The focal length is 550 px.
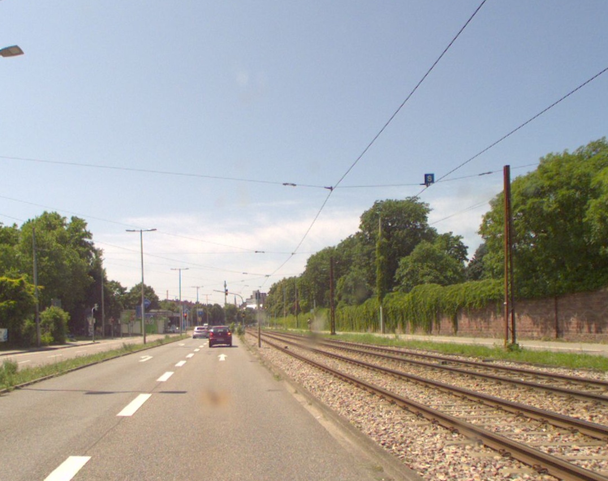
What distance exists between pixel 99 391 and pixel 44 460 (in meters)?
6.83

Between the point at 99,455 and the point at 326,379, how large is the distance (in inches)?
324

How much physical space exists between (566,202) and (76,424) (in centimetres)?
2189

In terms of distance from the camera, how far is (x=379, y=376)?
14658mm

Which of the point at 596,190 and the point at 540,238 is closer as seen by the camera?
the point at 596,190

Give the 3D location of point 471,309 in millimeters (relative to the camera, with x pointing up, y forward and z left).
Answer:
(-4260, 35103, -9696)

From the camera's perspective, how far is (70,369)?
57.9 ft

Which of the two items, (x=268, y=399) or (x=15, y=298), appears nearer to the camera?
(x=268, y=399)

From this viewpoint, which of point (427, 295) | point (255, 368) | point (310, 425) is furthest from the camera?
point (427, 295)

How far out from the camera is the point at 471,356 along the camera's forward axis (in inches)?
831

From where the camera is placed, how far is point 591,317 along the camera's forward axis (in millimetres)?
24823

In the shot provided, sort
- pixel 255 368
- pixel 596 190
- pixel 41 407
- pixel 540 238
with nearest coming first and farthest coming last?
pixel 41 407 < pixel 255 368 < pixel 596 190 < pixel 540 238

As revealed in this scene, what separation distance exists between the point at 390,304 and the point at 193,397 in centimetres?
3978

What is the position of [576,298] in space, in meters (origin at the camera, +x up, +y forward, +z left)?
(-2.65, 25.86, -11.25)

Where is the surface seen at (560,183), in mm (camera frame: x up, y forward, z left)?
(2022, 24691, -9814)

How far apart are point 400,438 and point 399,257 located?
5340 centimetres

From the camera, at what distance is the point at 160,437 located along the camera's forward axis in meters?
6.80

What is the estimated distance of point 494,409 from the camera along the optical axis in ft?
30.2

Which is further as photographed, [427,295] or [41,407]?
[427,295]

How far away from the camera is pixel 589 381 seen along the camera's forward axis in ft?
40.7

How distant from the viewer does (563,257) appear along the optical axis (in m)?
27.3

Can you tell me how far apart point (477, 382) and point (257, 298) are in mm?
23307

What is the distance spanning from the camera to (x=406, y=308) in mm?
45443
